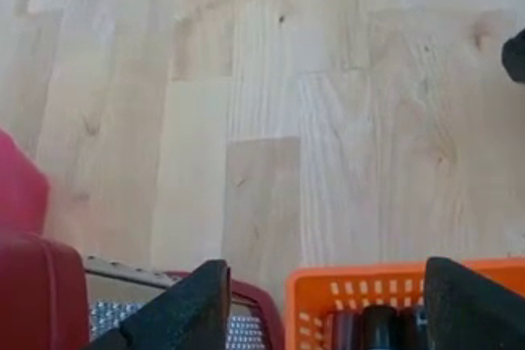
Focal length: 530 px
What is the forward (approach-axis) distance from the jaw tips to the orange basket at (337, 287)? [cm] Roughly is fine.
about 12 cm
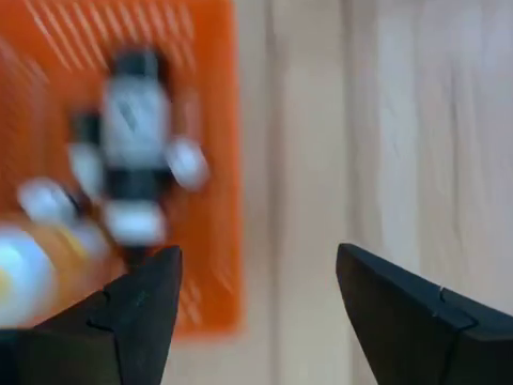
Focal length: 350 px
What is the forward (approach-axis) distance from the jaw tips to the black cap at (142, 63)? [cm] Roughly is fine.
about 9 cm
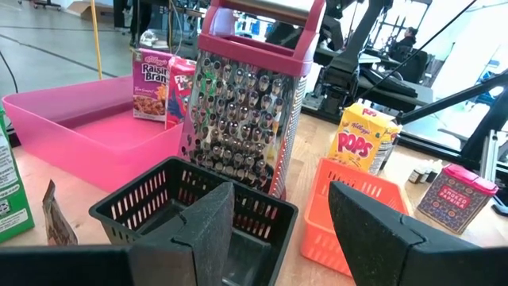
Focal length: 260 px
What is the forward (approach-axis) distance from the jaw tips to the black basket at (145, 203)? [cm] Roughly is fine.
about 13 cm
